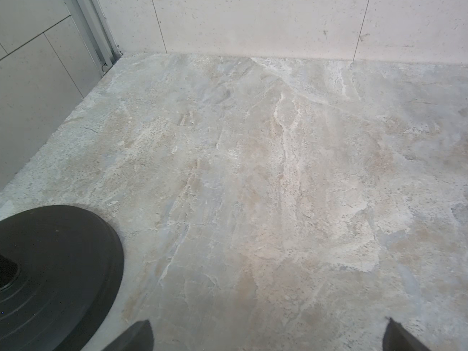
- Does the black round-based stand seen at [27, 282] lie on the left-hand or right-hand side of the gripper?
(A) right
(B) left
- (B) left
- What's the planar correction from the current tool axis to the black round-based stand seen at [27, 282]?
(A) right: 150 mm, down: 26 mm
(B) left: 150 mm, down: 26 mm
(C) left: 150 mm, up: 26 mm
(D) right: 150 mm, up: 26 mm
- (B) left: 150 mm, down: 26 mm
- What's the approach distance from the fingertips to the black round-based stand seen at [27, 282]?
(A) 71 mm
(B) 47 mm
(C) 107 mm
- (B) 47 mm
